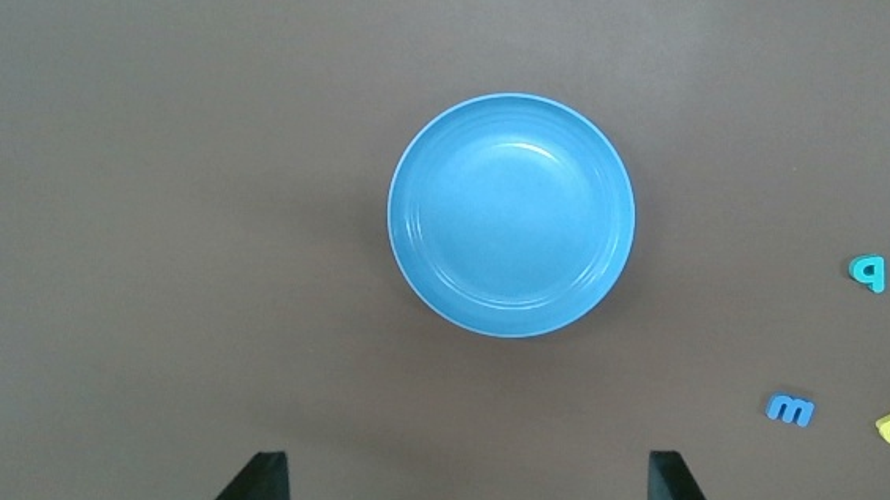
If the gripper were to line up with the blue plate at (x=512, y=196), would it shift left or right?
(A) right
(B) left
(A)
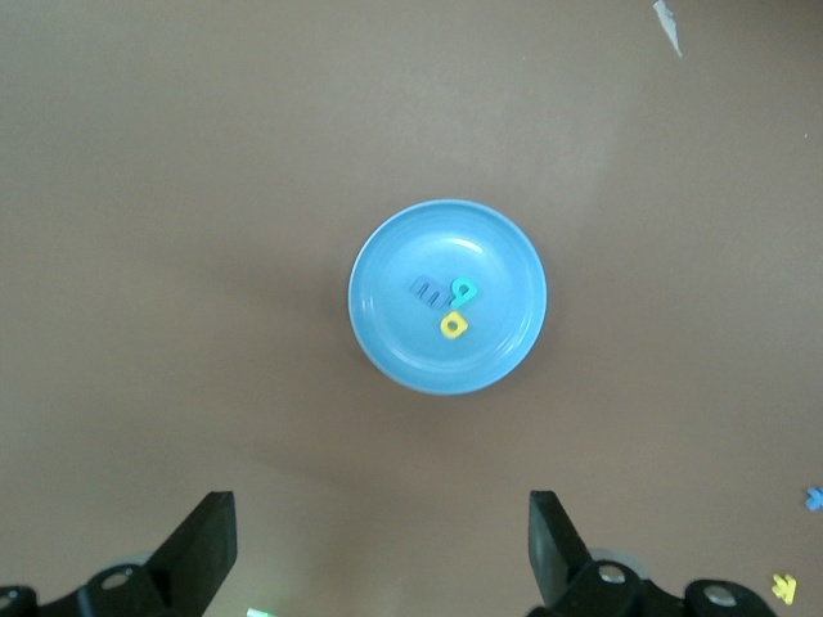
If the gripper were to line up with the blue plate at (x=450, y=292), would it shift left or right?
(A) left
(B) right
(B)
